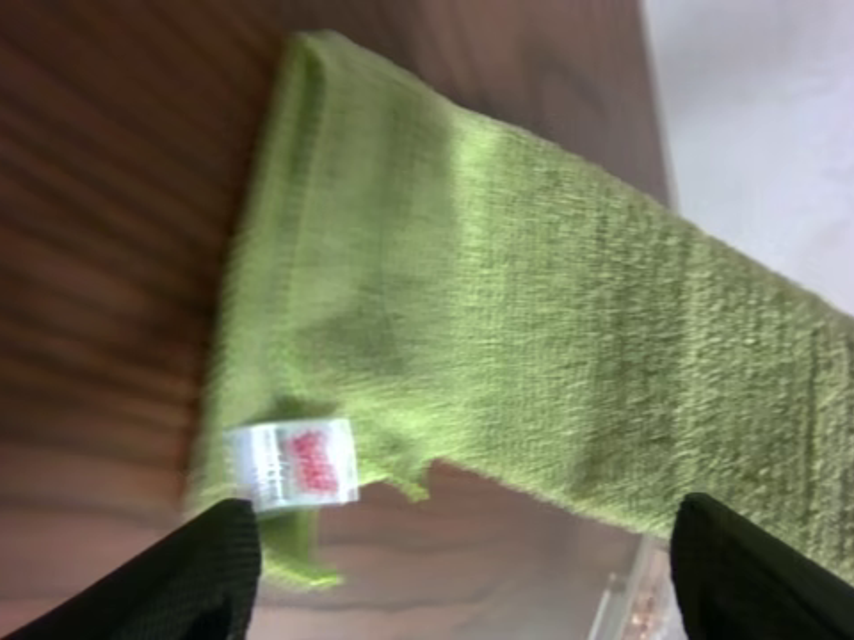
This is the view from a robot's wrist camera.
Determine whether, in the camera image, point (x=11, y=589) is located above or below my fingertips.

below

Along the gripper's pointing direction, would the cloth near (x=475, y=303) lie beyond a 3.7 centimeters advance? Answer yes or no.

yes

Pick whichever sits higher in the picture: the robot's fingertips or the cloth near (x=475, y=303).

the cloth near (x=475, y=303)

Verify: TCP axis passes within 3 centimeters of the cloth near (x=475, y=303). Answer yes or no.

yes

